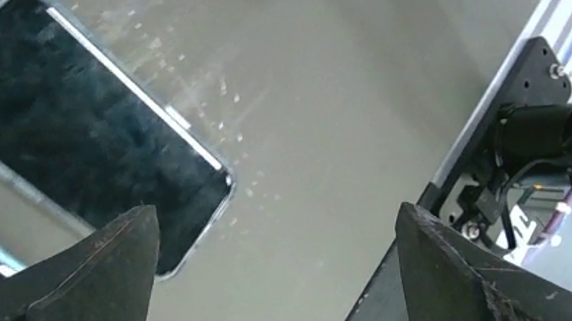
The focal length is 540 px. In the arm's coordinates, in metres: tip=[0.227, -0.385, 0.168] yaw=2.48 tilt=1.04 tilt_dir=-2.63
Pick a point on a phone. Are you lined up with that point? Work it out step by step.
Phone: at (35, 101)
Going straight down, the gripper lands at: (117, 201)
Error right in the image ≈ -0.043 m
Error up in the image ≈ 0.047 m
Image right, in the arm's axes = (cos(yaw), sin(yaw)) = (cos(2.48), sin(2.48)) = (-0.789, 0.614)
Image up, in the arm's axes = (-sin(yaw), cos(yaw)) = (-0.614, -0.789)
Move = error right × image right + error up × image up = -0.043 × (-0.789, 0.614) + 0.047 × (-0.614, -0.789) = (0.005, -0.063) m
Goal = tip + move = (0.227, -0.385) + (0.005, -0.063) = (0.232, -0.448) m
Distance to move = √(0.005² + (-0.063)²) = 0.063 m
Lined up (within 0.02 m)? 0.063 ≥ 0.02, so no
